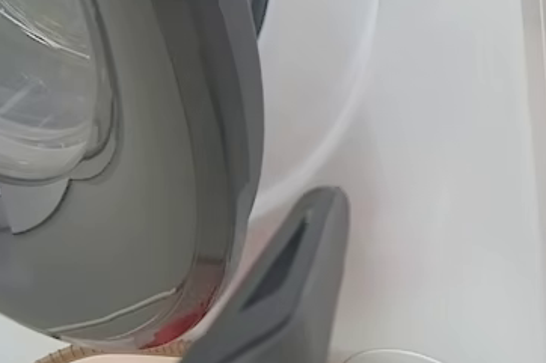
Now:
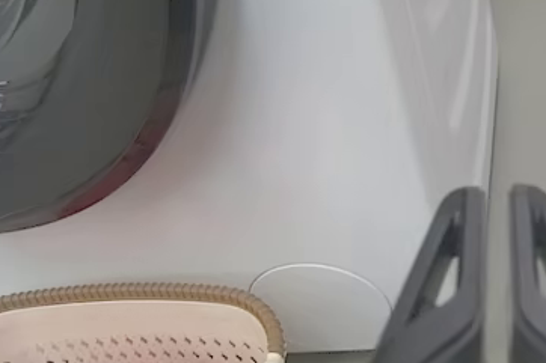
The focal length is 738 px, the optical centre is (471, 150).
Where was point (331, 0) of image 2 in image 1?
[479, 101]
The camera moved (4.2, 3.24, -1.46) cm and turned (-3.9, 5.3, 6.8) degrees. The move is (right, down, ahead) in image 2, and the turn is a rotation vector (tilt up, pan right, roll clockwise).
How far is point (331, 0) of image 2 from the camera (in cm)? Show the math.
Same point in image 1: (479, 101)
Lens distortion: small
Corrected for the turn = (479, 101) rotated by (3.9, -5.3, -6.8) degrees = (402, 54)
Shift in x = 402 - 331 = 71 px
Pixels from centre = 402 - 471 = -69 px
Depth = (focal length × move right - pixels from centre × move ahead) / shift = (738 × 4.2 - (-69) × (-1.46)) / 71 = (3099.6 - 100.74) / 71 = 2998.86 / 71 = 42.2 cm
